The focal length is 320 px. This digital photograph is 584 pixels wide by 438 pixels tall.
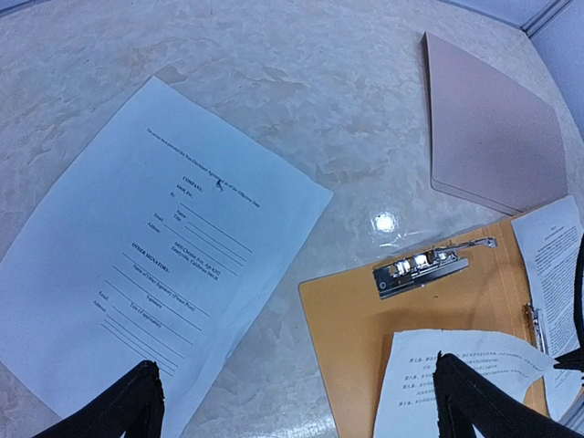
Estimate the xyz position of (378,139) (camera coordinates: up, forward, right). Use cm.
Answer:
(8.4, 32.2, 8.9)

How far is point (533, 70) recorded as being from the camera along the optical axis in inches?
19.28

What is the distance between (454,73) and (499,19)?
1.265 feet

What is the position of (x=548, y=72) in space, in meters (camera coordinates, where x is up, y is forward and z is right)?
(0.336, 0.519, 0.585)

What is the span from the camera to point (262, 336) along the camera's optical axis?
0.245m

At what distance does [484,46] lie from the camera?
0.451m

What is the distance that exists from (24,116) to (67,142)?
7.3cm

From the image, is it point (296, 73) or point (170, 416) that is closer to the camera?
point (170, 416)

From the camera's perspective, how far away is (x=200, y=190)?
0.262m

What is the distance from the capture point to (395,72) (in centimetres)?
36.0

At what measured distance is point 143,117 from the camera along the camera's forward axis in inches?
10.51

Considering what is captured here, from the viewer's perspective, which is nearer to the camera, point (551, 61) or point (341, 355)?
point (341, 355)

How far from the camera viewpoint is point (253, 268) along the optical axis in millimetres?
255

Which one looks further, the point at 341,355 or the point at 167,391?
the point at 341,355

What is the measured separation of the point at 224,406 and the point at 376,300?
0.157m

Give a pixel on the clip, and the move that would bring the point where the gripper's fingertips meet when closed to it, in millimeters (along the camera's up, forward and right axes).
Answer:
(420, 269), offset (4, 192, 119)

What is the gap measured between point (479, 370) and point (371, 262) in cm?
17.2

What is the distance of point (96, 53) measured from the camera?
0.896 feet
